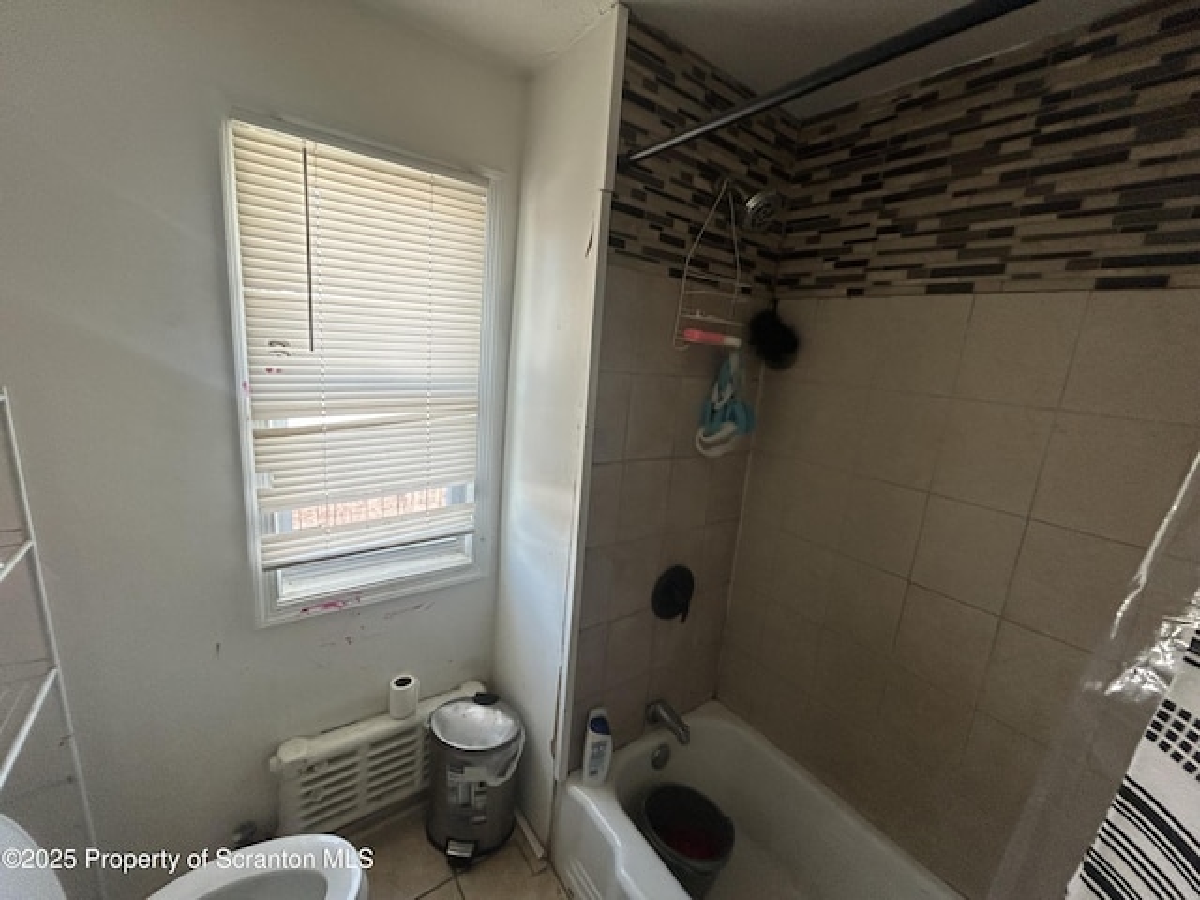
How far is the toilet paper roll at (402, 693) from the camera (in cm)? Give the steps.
Edge pixels: (404, 673), (404, 719)
Physical span ≈ 13.7 cm
Span in pixels = 719 - 673 = 46 px
Focal length ≈ 470 px
Depth = focal length * physical span / span in pixels = 470 * 13.7 / 46 = 140.0 cm
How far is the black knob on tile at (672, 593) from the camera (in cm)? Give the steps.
Edge pixels: (673, 564), (673, 620)
Physical span ≈ 17.0 cm
Span in pixels = 620 - 564 = 56 px
Depth = focal length * physical span / span in pixels = 470 * 17.0 / 56 = 142.7 cm
